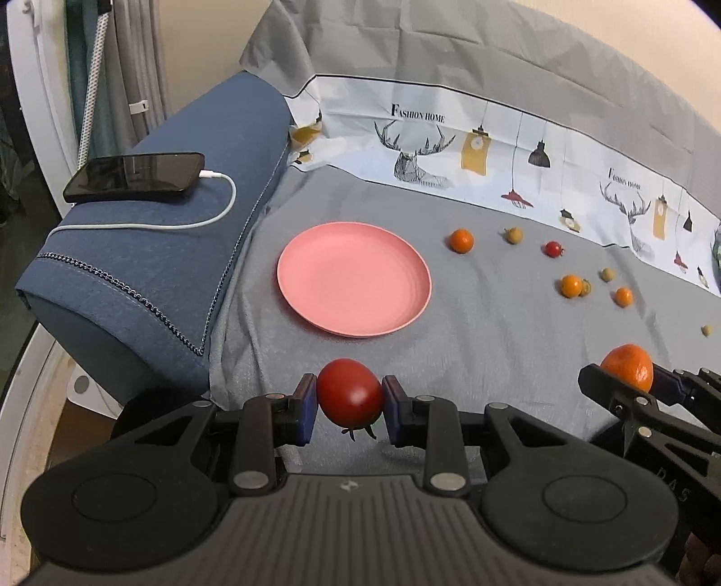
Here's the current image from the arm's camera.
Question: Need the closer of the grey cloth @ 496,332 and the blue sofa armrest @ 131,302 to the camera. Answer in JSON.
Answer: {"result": "blue sofa armrest"}

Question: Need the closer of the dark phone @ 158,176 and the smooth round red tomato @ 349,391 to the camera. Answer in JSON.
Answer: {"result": "smooth round red tomato"}

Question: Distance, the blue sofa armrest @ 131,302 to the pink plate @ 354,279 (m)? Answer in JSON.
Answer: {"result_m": 0.29}

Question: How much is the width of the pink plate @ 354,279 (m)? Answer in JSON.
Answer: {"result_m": 0.20}

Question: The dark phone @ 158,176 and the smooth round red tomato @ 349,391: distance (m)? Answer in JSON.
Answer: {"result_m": 0.30}

